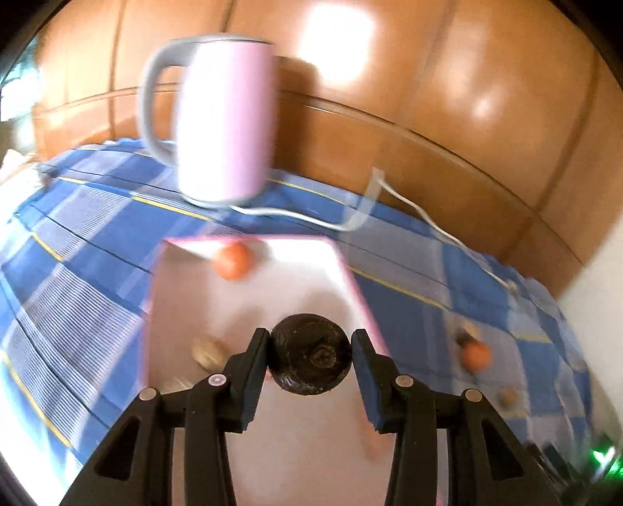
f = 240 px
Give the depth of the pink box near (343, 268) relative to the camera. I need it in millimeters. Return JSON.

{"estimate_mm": 250}

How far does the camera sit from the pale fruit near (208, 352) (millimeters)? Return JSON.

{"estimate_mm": 158}

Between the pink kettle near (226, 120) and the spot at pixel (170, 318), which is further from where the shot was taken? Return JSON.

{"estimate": "pink kettle near (226, 120)"}

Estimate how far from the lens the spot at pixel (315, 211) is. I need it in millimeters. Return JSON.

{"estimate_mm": 365}

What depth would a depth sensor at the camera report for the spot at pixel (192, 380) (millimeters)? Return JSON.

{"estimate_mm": 158}

